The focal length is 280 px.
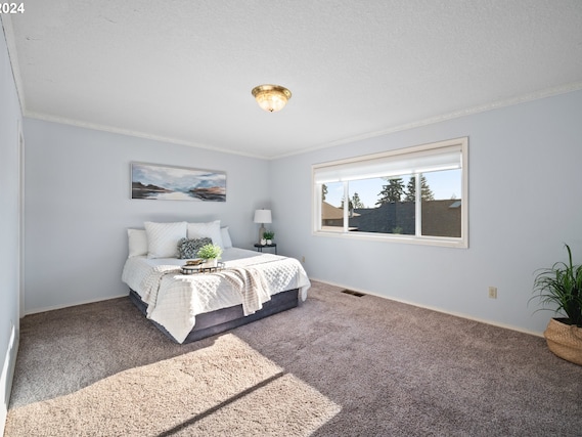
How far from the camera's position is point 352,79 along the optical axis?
237 cm

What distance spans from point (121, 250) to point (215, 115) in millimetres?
2259

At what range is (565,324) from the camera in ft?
7.08

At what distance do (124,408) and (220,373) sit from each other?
609mm

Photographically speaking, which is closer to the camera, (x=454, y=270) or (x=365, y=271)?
(x=454, y=270)

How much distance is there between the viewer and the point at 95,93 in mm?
2782

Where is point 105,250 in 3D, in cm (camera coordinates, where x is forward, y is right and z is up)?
(385, -242, -42)

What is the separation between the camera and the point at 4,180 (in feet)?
6.12

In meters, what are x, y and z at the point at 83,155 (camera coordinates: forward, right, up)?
(3.68, -2.59, 0.80)

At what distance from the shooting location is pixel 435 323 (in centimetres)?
293

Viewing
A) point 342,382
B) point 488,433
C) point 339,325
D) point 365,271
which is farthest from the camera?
point 365,271

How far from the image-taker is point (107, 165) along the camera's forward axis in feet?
12.7

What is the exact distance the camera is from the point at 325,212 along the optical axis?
4.78 meters

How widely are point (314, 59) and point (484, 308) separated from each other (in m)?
2.98

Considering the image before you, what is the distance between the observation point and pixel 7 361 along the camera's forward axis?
6.20 feet

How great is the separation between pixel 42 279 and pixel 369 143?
442 centimetres

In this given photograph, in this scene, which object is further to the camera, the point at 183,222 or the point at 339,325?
the point at 183,222

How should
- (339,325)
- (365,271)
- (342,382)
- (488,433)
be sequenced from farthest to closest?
1. (365,271)
2. (339,325)
3. (342,382)
4. (488,433)

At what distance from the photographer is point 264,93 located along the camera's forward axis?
2.52 meters

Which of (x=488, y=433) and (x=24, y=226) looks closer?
(x=488, y=433)

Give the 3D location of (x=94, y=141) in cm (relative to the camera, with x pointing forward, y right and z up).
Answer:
(375, -250, 98)

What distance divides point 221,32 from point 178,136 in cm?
273

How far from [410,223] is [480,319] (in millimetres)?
1339
